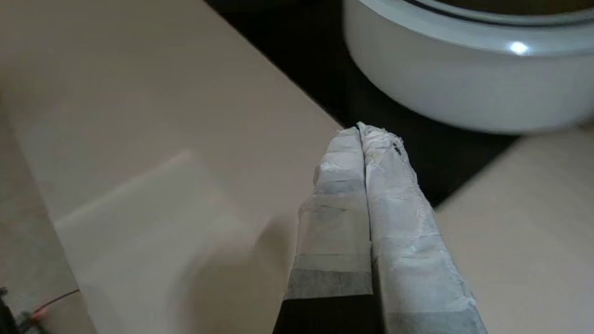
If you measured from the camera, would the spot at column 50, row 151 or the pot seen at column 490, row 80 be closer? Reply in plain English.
The pot seen at column 490, row 80 is the nearer one.
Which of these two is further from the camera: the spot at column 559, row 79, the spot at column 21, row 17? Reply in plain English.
The spot at column 21, row 17 sits farther back.
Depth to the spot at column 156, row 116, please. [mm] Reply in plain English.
Estimated at 424 millimeters.
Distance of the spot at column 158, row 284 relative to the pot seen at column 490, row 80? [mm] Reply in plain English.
They're about 315 millimeters apart.
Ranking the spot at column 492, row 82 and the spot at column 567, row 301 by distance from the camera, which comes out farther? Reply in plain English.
The spot at column 492, row 82 sits farther back.
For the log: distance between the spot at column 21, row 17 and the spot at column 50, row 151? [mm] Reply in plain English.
Straight line: 274 millimeters.
